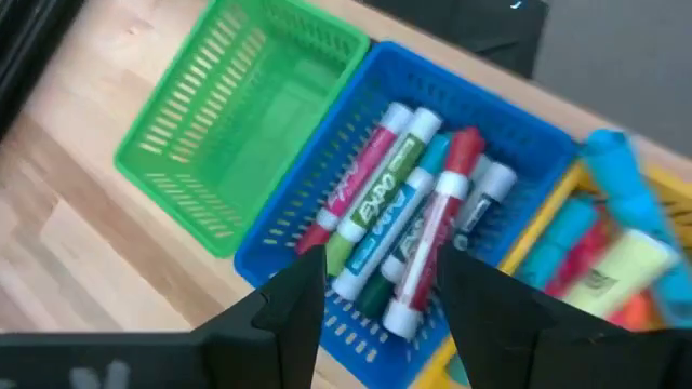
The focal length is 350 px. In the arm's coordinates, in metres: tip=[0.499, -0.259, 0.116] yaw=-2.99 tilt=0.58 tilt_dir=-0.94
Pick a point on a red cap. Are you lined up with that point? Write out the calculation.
Red cap: pixel (467, 147)
Where the gripper would land: (412, 253)
Offset right in the picture: about 0.031 m
Offset up in the picture: about 0.058 m
Picture right, in the arm's axes = (cos(yaw), sin(yaw)) = (cos(-2.99), sin(-2.99)) = (-0.989, -0.151)
Picture up, in the arm's axes = (-sin(yaw), cos(yaw)) = (0.151, -0.989)
Move = offset right * picture right + offset up * picture up = 0.031 * (-0.989, -0.151) + 0.058 * (0.151, -0.989) = (-0.022, -0.062) m
New position = tip + move = (0.499, -0.259) + (-0.022, -0.062) = (0.477, -0.321) m
Length of the move = sqrt((-0.022)^2 + (-0.062)^2) = 0.066 m
Lined up (within 0.02 m)? 0.066 >= 0.02, so no
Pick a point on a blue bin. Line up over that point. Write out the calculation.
Blue bin: pixel (397, 76)
Where the gripper would land: (412, 253)
Offset right in the picture: about -0.006 m
Offset up in the picture: about 0.102 m
Picture right, in the arm's axes = (cos(yaw), sin(yaw)) = (cos(-2.99), sin(-2.99)) = (-0.989, -0.151)
Picture up, in the arm's axes = (-sin(yaw), cos(yaw)) = (0.151, -0.989)
Move = offset right * picture right + offset up * picture up = -0.006 * (-0.989, -0.151) + 0.102 * (0.151, -0.989) = (0.021, -0.100) m
New position = tip + move = (0.499, -0.259) + (0.021, -0.100) = (0.520, -0.359) m
Length of the move = sqrt(0.021^2 + (-0.100)^2) = 0.102 m
Lined up before the move (within 0.02 m)? 0.102 >= 0.02, so no
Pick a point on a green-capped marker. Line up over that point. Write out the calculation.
Green-capped marker: pixel (359, 220)
Where the gripper would land: (412, 253)
Offset right in the picture: about -0.032 m
Offset up in the picture: about 0.020 m
Picture right, in the arm's axes = (cos(yaw), sin(yaw)) = (cos(-2.99), sin(-2.99)) = (-0.989, -0.151)
Picture up, in the arm's axes = (-sin(yaw), cos(yaw)) = (0.151, -0.989)
Move = offset right * picture right + offset up * picture up = -0.032 * (-0.989, -0.151) + 0.020 * (0.151, -0.989) = (0.035, -0.015) m
New position = tip + move = (0.499, -0.259) + (0.035, -0.015) = (0.534, -0.274) m
Length of the move = sqrt(0.035^2 + (-0.015)^2) = 0.038 m
Lined up before the move (within 0.02 m)? 0.038 >= 0.02, so no
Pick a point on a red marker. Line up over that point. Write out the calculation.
Red marker: pixel (407, 304)
Where the gripper would land: (412, 253)
Offset right in the picture: about -0.003 m
Offset up in the picture: about -0.026 m
Picture right, in the arm's axes = (cos(yaw), sin(yaw)) = (cos(-2.99), sin(-2.99)) = (-0.989, -0.151)
Picture up, in the arm's axes = (-sin(yaw), cos(yaw)) = (0.151, -0.989)
Move = offset right * picture right + offset up * picture up = -0.003 * (-0.989, -0.151) + (-0.026) * (0.151, -0.989) = (-0.001, 0.026) m
New position = tip + move = (0.499, -0.259) + (-0.001, 0.026) = (0.498, -0.233) m
Length of the move = sqrt((-0.001)^2 + 0.026^2) = 0.026 m
Lined up before the move (within 0.02 m)? 0.026 >= 0.02, so no
